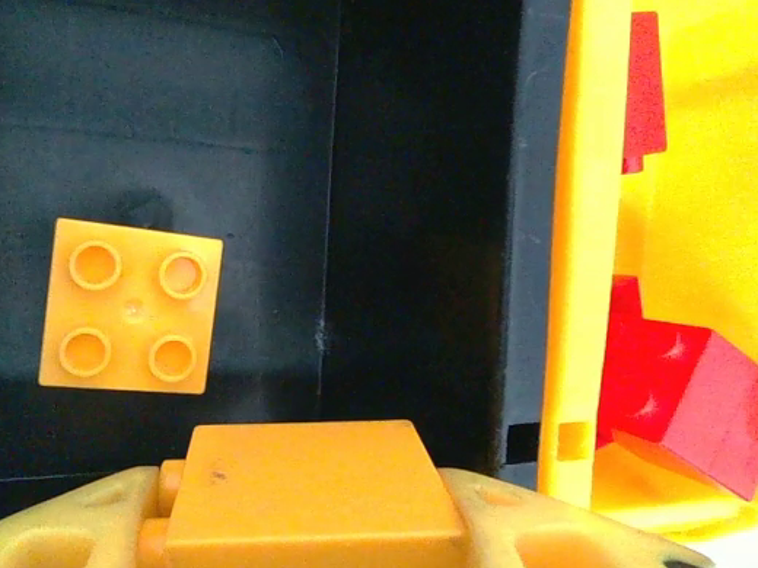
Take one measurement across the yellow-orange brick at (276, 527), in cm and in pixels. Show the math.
True span ≈ 3.6 cm
Endpoints: (168, 527), (464, 527)
Span in the image = 464 - 168 = 296 px
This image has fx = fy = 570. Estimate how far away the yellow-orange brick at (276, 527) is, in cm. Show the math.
Depth = focal length * true span / span in the image = 570 * 3.6 / 296 = 6.9 cm
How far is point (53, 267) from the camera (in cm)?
11.1
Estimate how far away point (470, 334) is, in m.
0.10
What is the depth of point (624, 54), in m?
0.09
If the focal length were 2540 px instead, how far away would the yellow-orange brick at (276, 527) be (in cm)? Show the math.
Depth = focal length * true span / span in the image = 2540 * 3.6 / 296 = 30.9 cm
